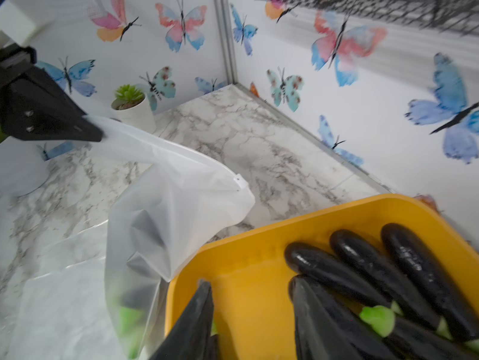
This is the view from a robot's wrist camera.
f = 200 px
<question>How much left-right adjustment before the fingers are lined up with the eggplant @ [414, 259]?
A: left 0.204 m
B: right 0.204 m</question>
<answer>B</answer>
<question>how much do we shift the wrist sideways to center the fingers on the yellow tray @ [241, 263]</question>
<answer>left 0.012 m</answer>
<question>Question for the scene: gripper goes 0.08 m ahead in its facing direction — is the yellow tray still beyond it?
A: No
B: Yes</question>
<answer>B</answer>
<question>How much more forward travel do the fingers need to be level with the eggplant @ [414, 259]?
A: 0.119 m
B: 0.060 m</question>
<answer>A</answer>
